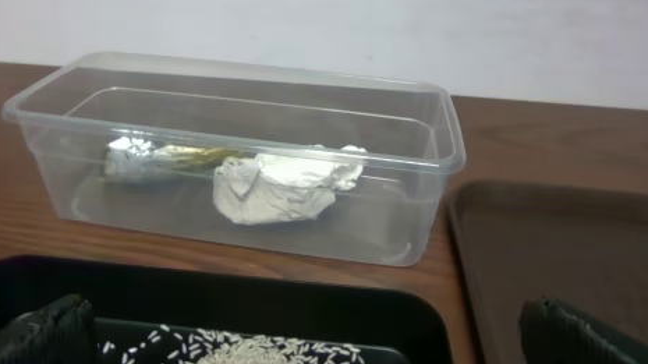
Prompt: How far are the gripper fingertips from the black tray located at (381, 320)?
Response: 189mm

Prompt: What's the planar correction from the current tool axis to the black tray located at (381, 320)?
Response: right: 44mm / down: 131mm

